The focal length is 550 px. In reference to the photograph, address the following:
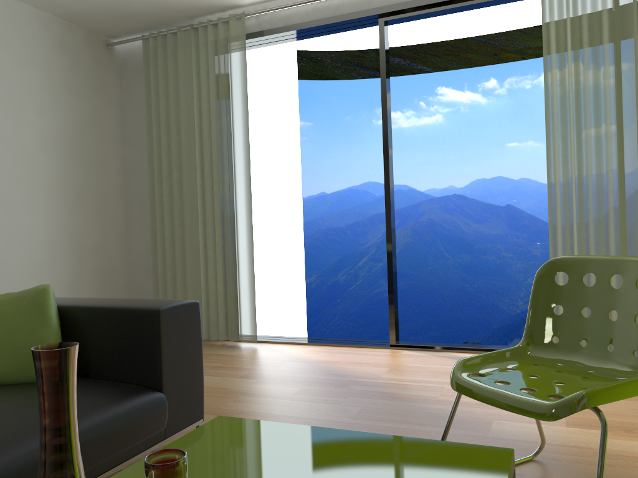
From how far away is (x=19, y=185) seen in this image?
3.98 metres

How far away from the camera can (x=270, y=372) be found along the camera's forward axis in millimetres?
3463

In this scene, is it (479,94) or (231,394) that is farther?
(479,94)

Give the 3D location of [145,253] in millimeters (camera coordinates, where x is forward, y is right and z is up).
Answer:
(4884, -1534, -124)

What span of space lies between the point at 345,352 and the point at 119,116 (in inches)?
115

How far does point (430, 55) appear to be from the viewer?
32.6 ft

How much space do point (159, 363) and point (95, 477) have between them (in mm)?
416

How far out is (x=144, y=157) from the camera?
16.0 feet

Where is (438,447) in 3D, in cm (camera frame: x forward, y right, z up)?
(130, 28, -49)

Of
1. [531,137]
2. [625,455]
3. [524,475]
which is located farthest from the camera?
[531,137]

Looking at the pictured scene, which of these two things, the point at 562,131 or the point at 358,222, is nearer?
the point at 562,131

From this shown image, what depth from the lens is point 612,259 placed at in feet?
5.69

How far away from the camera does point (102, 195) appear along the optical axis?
15.5 feet

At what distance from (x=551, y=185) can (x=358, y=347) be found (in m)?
1.76

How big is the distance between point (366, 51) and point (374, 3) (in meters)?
6.44

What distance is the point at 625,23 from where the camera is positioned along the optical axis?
3282 millimetres

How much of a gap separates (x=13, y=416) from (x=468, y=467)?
4.11ft

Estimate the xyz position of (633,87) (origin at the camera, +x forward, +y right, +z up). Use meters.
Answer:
(3.26, 1.86, 0.90)

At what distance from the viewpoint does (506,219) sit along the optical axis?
9581 mm

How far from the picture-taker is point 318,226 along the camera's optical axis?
10.2m

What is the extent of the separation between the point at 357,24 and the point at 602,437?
11.6 ft

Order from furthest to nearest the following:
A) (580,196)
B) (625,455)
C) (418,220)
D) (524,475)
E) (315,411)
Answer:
(418,220) > (580,196) > (315,411) > (625,455) > (524,475)

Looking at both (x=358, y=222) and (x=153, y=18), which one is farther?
(x=358, y=222)
